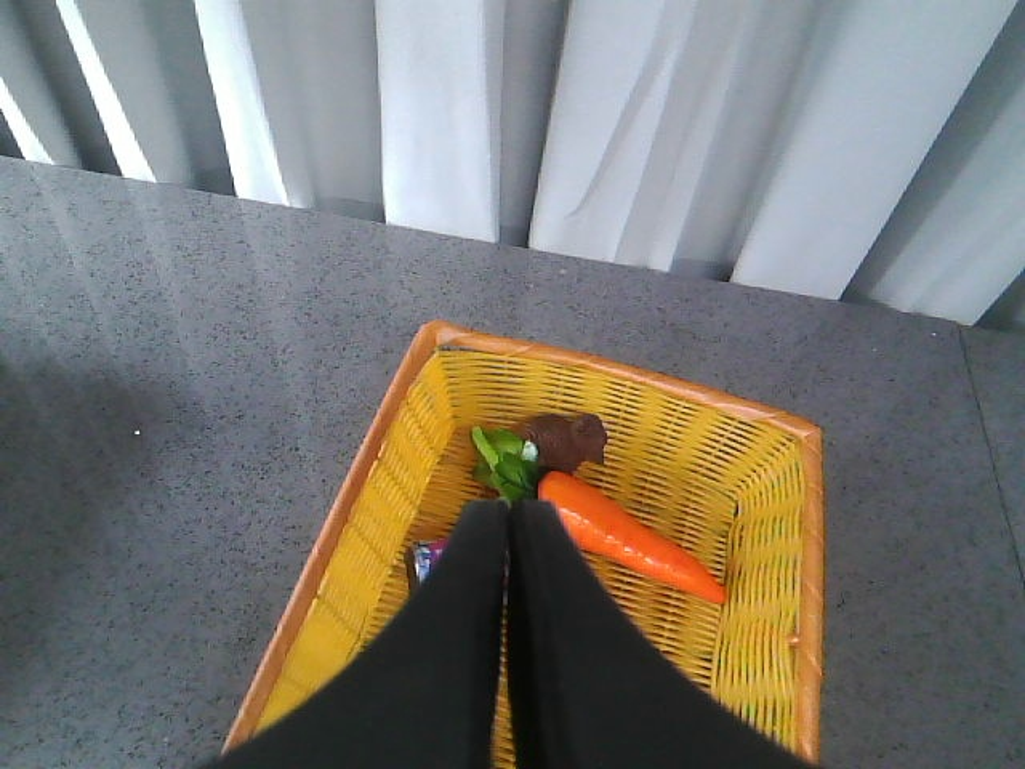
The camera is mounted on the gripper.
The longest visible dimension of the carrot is 5 inches.
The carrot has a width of 1 inch.
